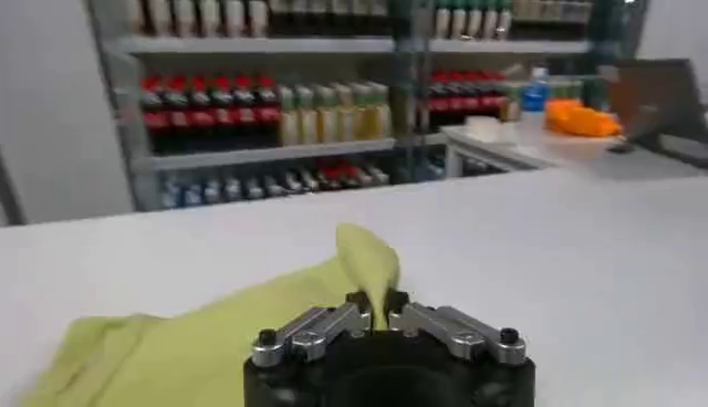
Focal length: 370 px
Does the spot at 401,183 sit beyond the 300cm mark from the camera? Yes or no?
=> no
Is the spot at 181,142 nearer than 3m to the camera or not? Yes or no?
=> yes
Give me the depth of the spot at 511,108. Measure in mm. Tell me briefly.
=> The depth of the spot at 511,108 is 1579mm.
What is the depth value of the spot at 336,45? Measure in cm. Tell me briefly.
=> The camera is separated from the spot at 336,45 by 124.9cm.
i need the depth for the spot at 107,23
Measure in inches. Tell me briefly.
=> The camera is separated from the spot at 107,23 by 39.5in.
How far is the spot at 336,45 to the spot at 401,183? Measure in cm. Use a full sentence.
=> In the real scene, the spot at 336,45 and the spot at 401,183 are separated by 55.8cm, point to point.
